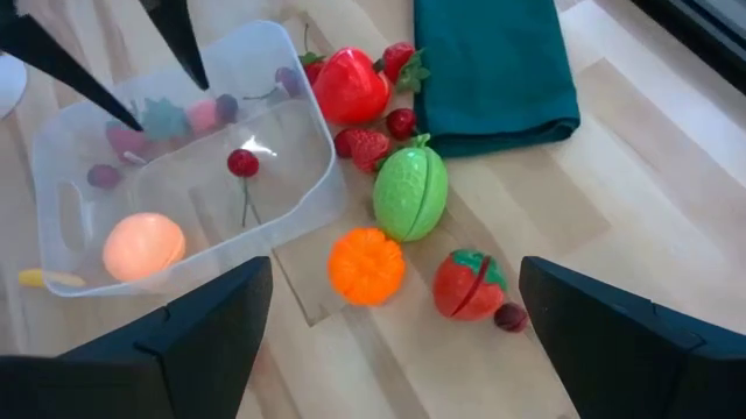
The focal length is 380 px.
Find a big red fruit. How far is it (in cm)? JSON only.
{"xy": [349, 85], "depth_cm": 28.0}
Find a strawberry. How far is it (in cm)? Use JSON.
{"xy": [469, 283], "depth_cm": 22.9}
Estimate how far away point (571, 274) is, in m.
0.09
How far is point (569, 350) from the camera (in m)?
0.09
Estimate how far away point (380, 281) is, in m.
0.24
